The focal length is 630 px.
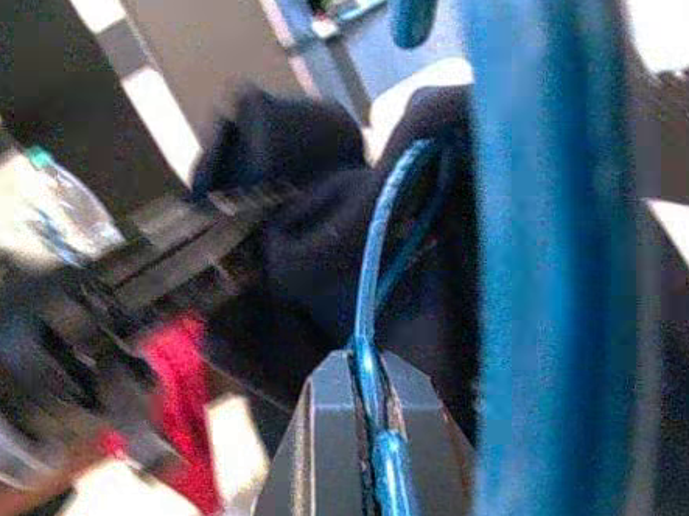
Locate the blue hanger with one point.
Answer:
(395, 504)

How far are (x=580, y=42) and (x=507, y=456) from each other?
3.1 cm

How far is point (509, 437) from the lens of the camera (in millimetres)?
47

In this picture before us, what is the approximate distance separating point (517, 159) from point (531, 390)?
17 millimetres

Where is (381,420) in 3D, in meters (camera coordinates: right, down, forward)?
(0.005, 0.021, 0.081)

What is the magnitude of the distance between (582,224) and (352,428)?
4.3cm

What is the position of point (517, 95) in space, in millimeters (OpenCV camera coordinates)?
(12, -12, 46)

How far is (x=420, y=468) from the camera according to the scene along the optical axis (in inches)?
2.77

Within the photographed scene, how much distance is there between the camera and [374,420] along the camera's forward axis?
82 mm

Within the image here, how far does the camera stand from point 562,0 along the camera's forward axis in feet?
0.15

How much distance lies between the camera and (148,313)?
0.533 ft

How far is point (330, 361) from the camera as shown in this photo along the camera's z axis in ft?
0.30

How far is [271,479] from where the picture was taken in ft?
0.24

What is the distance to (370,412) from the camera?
0.08 metres
